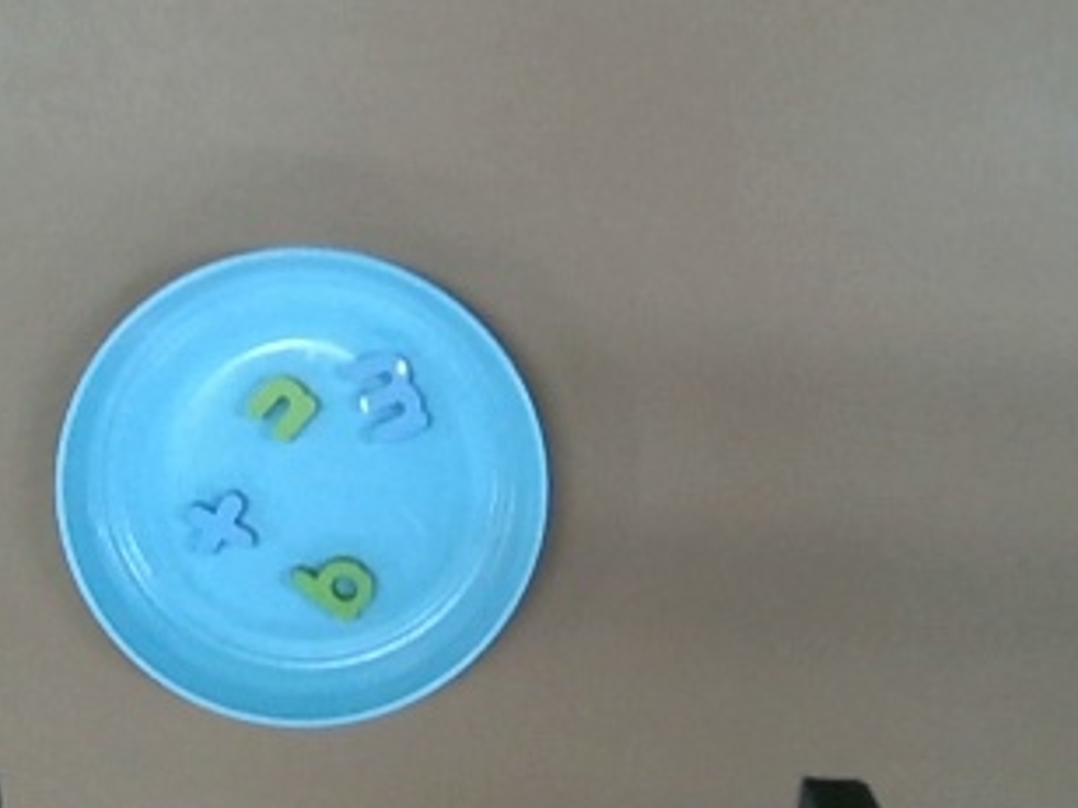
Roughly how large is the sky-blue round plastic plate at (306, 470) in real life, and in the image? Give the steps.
Actual size: about 19.9 cm
Opposite edges: (57, 487), (547, 487)
Size in pixels = 547 - 57 = 490 px
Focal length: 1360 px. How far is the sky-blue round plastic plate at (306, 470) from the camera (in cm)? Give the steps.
Distance = focal length * actual size / size in pixels = 1360 * 19.9 / 490 = 55.2 cm
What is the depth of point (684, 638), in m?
0.595
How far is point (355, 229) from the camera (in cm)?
56.7
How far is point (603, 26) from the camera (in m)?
0.563
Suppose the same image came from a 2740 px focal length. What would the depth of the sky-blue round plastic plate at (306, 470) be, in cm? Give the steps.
Distance = focal length * actual size / size in pixels = 2740 * 19.9 / 490 = 111.3 cm
